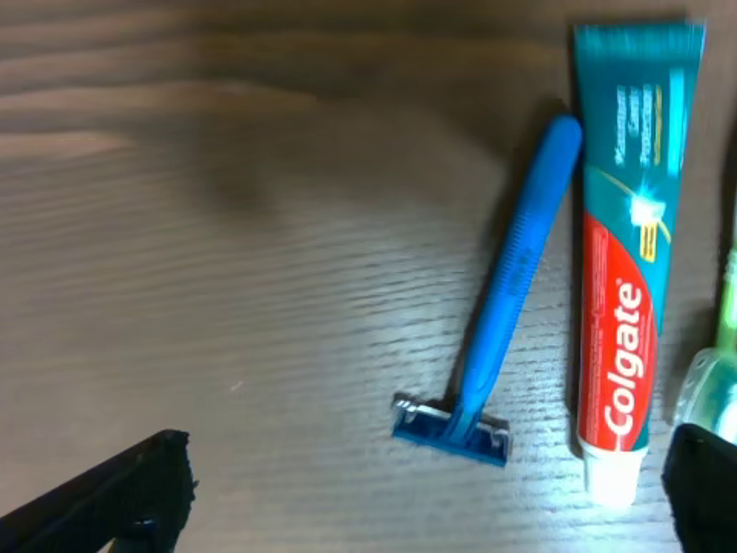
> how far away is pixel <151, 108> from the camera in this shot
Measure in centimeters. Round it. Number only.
16
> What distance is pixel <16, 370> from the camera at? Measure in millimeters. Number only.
192
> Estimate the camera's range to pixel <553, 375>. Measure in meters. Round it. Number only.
0.17
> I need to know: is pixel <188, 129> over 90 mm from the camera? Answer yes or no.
yes
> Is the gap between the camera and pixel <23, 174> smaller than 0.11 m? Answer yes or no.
no
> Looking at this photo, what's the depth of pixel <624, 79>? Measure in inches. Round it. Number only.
5
